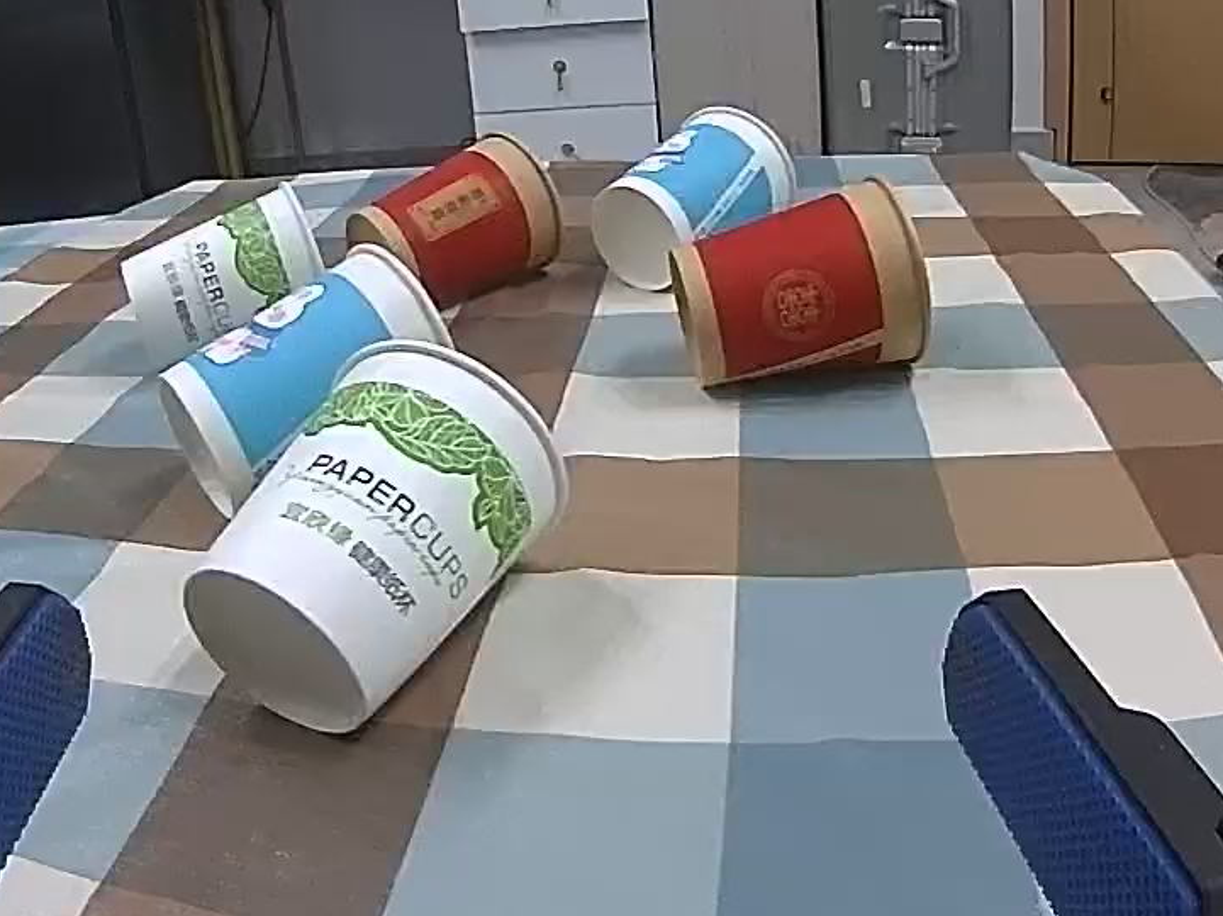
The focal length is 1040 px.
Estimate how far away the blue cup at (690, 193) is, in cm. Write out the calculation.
True size ~ 10.2 cm
Edge pixels: (601, 254), (776, 135)
Apparent size = sqrt((776 - 601)**2 + (254 - 135)**2) = 212 px
Distance from the camera = focal length * true size / apparent size = 1040 * 10.2 / 212 = 50.0 cm
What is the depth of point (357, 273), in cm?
33.2
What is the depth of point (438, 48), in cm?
247.1
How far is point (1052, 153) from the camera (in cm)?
234.6
